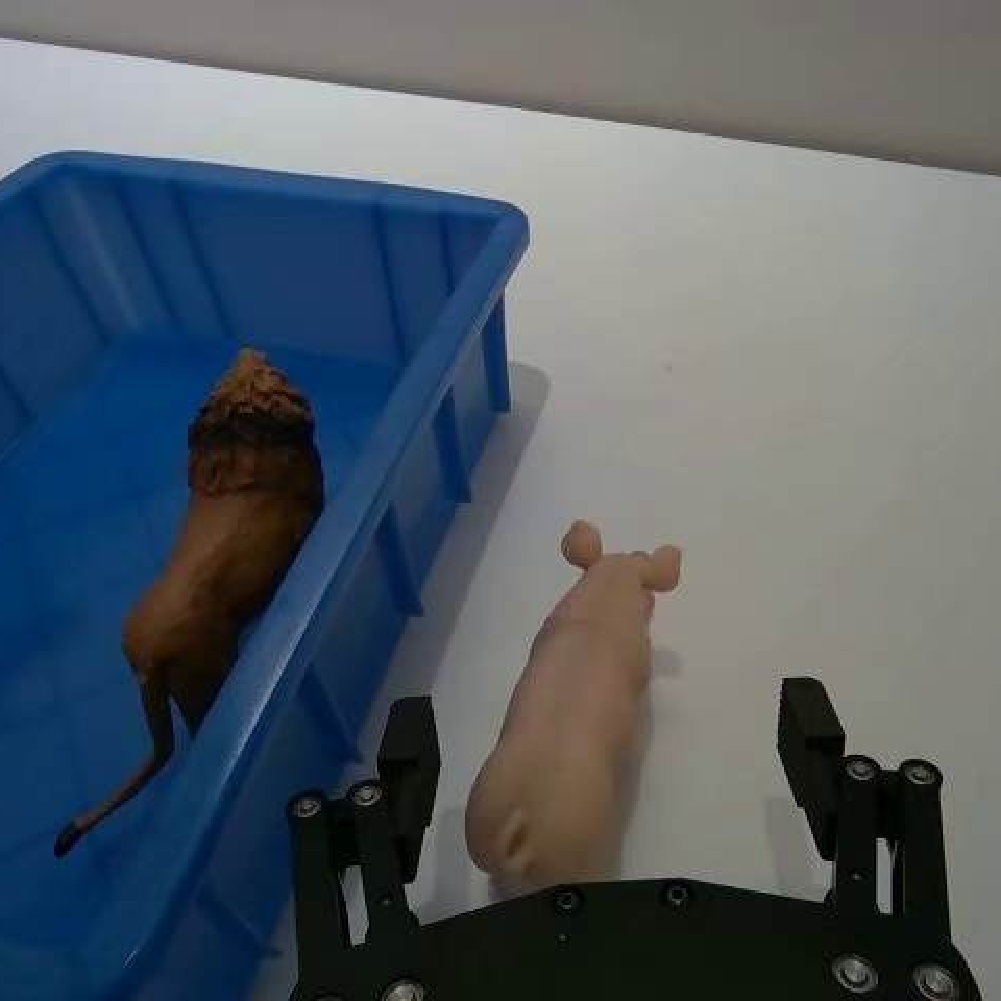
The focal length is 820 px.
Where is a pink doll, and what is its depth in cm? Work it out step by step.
Location: (578, 668)
Edges: (510, 703), (642, 731)
Size in pixels = √((642 − 510)² + (731 − 703)²) = 135 px
Actual size ≈ 3.0 cm
Distance from the camera = focal length × actual size / size in pixels = 820 × 3.0 / 135 = 18.2 cm
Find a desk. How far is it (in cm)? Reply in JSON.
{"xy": [922, 418], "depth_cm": 30.6}
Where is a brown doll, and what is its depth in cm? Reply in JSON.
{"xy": [236, 524], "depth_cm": 19.8}
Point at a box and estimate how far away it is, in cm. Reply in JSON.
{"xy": [486, 232], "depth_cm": 26.4}
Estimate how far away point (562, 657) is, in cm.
18.1
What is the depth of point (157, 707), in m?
0.186
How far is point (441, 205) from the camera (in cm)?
26.4
